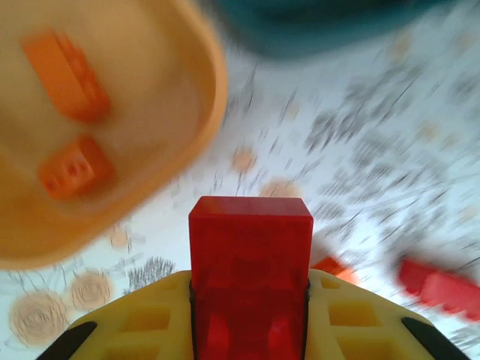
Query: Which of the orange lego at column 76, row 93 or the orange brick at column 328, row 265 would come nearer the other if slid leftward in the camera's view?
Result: The orange brick
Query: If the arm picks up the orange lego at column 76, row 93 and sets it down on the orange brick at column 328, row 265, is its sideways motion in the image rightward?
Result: Yes
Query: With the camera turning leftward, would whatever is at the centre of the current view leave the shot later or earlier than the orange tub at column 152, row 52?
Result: Earlier
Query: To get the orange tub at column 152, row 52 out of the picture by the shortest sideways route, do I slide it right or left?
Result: Left
